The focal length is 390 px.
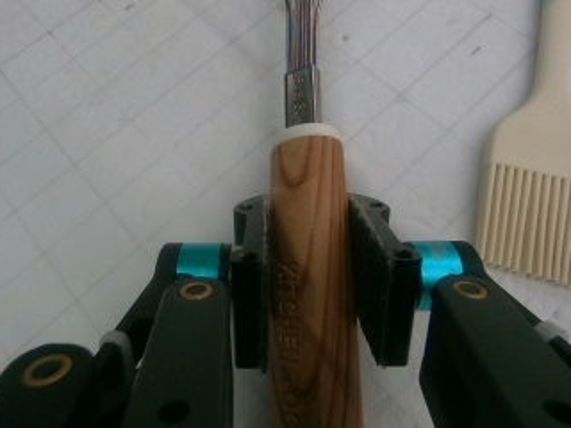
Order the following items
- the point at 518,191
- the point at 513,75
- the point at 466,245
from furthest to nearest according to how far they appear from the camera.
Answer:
1. the point at 513,75
2. the point at 518,191
3. the point at 466,245

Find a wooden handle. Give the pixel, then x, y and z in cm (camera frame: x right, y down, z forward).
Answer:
(309,205), at (0.5, -0.2, 8.4)

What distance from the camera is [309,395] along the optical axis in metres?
0.076

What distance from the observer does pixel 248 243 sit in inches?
3.05

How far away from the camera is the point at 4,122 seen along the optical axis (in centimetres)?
13.4

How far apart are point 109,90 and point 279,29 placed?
6.5 centimetres

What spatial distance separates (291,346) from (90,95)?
0.116 meters

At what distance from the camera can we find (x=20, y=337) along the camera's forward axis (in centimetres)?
10.8

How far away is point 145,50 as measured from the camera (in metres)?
0.142

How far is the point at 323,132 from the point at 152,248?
6.3 centimetres

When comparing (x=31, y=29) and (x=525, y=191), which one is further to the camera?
(x=31, y=29)

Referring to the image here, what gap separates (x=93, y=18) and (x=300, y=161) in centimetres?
12.1

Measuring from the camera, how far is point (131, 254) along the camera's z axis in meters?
0.115

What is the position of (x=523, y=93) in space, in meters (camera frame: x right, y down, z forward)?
(0.076, -0.039, 0.127)

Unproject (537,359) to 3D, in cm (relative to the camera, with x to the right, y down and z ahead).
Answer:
(3.5, 2.0, 5.5)

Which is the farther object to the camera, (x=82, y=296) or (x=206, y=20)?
(x=206, y=20)

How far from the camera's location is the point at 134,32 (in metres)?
0.145

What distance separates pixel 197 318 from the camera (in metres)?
0.061
